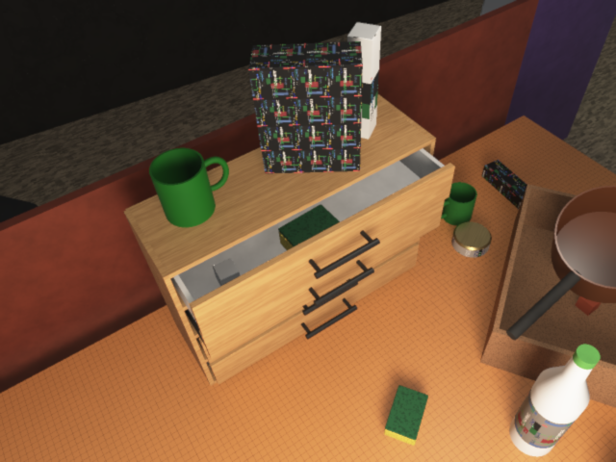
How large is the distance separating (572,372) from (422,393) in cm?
30.1

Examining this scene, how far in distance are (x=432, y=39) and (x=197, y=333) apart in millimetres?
833

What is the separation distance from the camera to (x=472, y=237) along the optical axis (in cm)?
122.3

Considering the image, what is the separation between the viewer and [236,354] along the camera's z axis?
1016mm

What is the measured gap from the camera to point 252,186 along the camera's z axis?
0.901m

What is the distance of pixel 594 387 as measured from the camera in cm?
97.0

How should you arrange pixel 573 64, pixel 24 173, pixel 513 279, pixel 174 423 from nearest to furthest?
pixel 174 423
pixel 513 279
pixel 573 64
pixel 24 173

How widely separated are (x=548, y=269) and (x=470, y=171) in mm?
339

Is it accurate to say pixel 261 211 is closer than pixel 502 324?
Yes

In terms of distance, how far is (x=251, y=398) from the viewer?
103.9 centimetres

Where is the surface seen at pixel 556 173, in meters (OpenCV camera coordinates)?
(0.638, -0.147, 1.388)

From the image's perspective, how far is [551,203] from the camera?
1204mm

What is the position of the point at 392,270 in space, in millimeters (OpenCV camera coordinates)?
(181, 86, 1161)

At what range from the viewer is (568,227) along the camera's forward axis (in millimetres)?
1116

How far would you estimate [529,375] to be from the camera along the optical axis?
3.365 ft

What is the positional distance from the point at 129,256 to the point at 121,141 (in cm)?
181.4

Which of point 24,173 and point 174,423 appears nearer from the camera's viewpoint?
point 174,423
